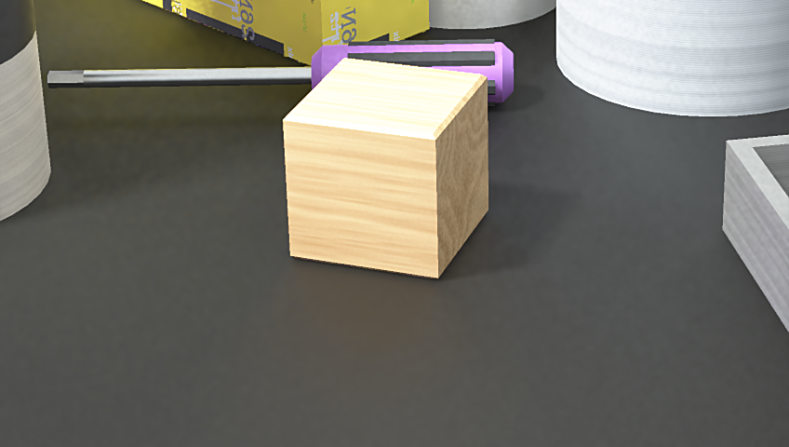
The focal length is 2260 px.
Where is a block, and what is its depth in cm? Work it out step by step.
Location: (387, 167)
Edge pixels: (373, 269), (397, 64)
Apparent size = √((397 - 373)² + (269 - 64)²) = 206 px
True size ≈ 5.2 cm
Distance from the camera = focal length · true size / apparent size = 2260 · 5.2 / 206 = 57.0 cm
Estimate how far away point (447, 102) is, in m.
0.528
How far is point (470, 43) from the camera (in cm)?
61.4
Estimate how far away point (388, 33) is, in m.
0.655
